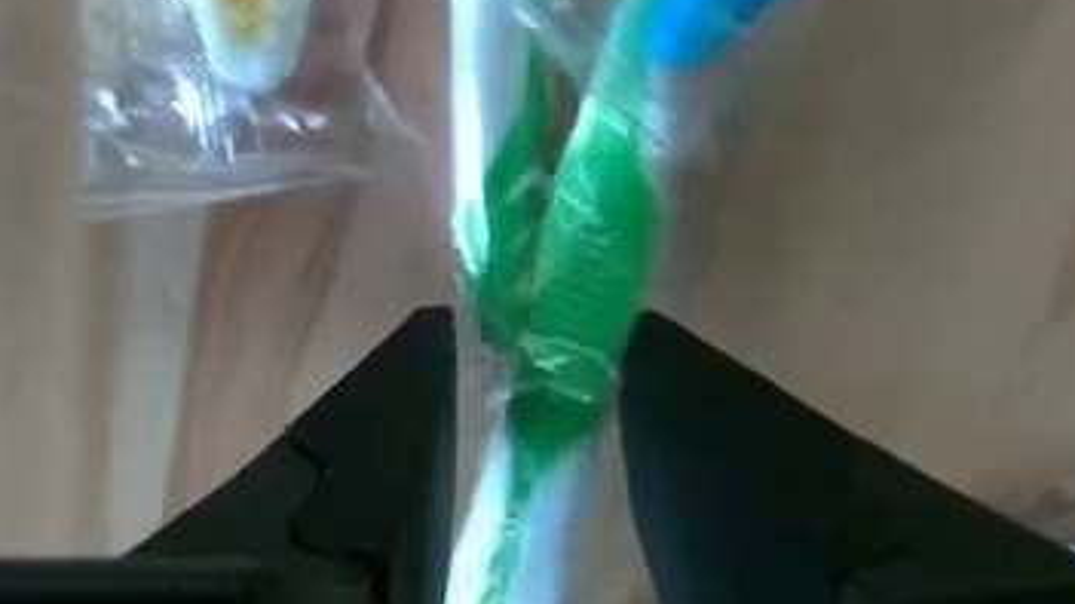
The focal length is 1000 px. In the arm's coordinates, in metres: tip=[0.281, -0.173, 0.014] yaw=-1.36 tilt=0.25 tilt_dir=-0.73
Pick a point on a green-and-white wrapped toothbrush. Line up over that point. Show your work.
Green-and-white wrapped toothbrush: pixel (562, 262)
Going straight down, the gripper lands at: (529, 367)
Gap right in the image ≈ 0.004 m
Gap up in the image ≈ 0.013 m
Image right, in the arm's axes = (cos(yaw), sin(yaw)) = (cos(-1.36), sin(-1.36)) = (0.209, -0.978)
Image up, in the arm's axes = (-sin(yaw), cos(yaw)) = (0.978, 0.209)
Move = gap right × image right + gap up × image up = 0.004 × (0.209, -0.978) + 0.013 × (0.978, 0.209) = (0.014, -0.001) m
Target = tip + move = (0.281, -0.173) + (0.014, -0.001) = (0.295, -0.174) m
Length of the move = √(0.014² + (-0.001)²) = 0.014 m
Lined up to begin with (within 0.02 m)? 0.014 < 0.02, so yes
